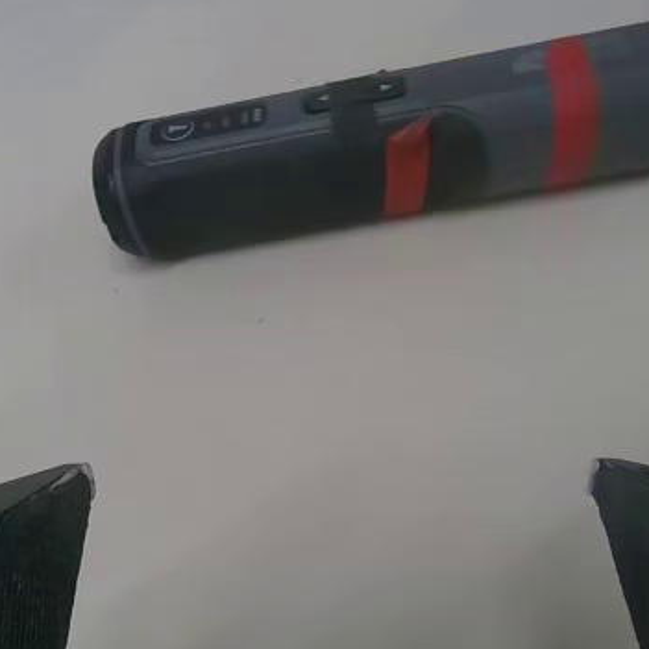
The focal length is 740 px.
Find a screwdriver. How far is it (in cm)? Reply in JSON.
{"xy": [431, 130], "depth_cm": 16.4}
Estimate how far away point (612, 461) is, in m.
0.100
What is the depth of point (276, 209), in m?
0.178
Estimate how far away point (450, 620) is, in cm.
10.6
